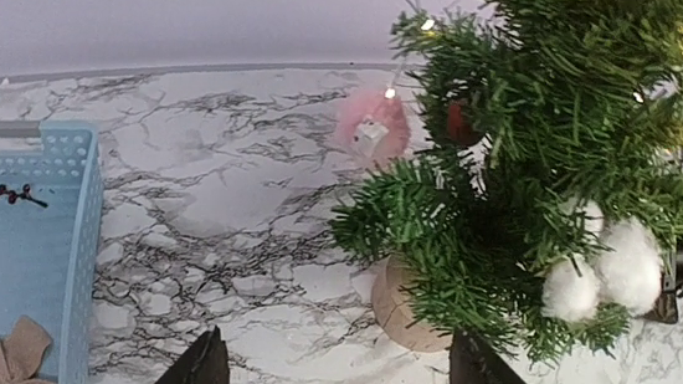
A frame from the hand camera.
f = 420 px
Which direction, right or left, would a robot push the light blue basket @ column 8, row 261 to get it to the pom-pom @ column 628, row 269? Right.
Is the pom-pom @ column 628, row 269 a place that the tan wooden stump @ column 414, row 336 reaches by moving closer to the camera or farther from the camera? Closer.
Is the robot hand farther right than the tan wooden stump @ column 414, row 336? No.
